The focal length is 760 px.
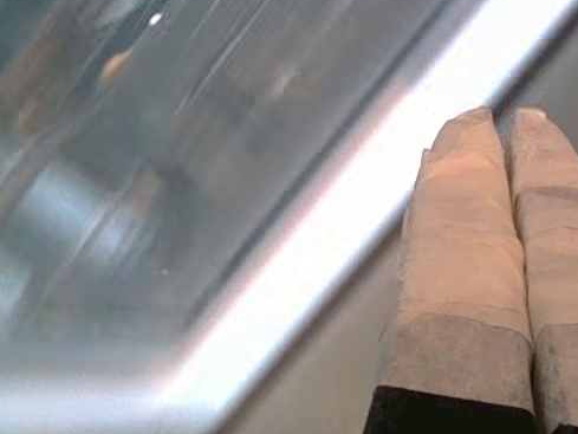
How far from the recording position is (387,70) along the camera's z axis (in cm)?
35.1

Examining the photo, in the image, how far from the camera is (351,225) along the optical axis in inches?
15.12

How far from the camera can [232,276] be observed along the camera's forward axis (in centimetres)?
39.3

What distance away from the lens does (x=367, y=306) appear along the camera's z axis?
38.9cm

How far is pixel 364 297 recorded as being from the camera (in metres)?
0.390

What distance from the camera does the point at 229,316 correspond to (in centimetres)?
40.5

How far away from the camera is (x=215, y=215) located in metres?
0.374

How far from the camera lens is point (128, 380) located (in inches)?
15.76

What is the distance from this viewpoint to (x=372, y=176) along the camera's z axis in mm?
371
